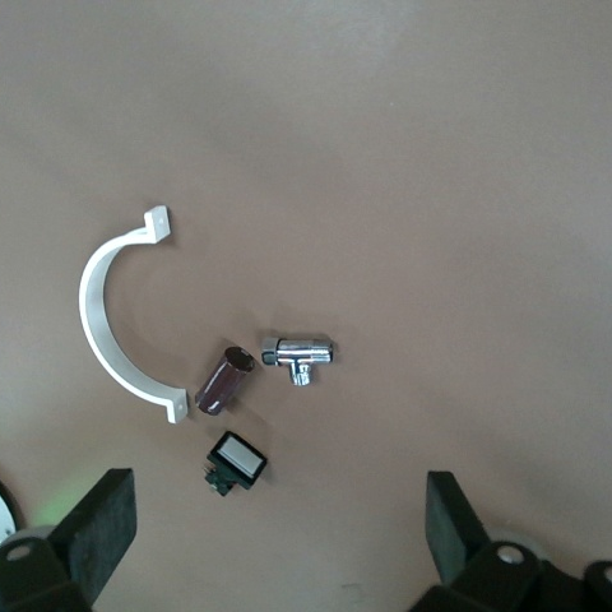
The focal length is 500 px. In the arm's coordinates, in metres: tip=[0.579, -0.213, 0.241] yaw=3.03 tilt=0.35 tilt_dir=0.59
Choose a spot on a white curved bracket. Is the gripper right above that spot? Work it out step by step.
White curved bracket: pixel (94, 311)
Where the gripper would land: (381, 296)
Error right in the image ≈ -0.266 m
Error up in the image ≈ -0.029 m
Image right, in the arm's axes = (cos(yaw), sin(yaw)) = (cos(3.03), sin(3.03)) = (-0.994, 0.111)
Image up, in the arm's axes = (-sin(yaw), cos(yaw)) = (-0.111, -0.994)
Move = error right × image right + error up × image up = -0.266 × (-0.994, 0.111) + (-0.029) × (-0.111, -0.994) = (0.268, -0.001) m
Target = tip + move = (0.579, -0.213) + (0.268, -0.001) = (0.847, -0.214) m
Distance to move = √(0.268² + (-0.001)²) = 0.268 m
Lined up (within 0.02 m)? 0.268 ≥ 0.02, so no
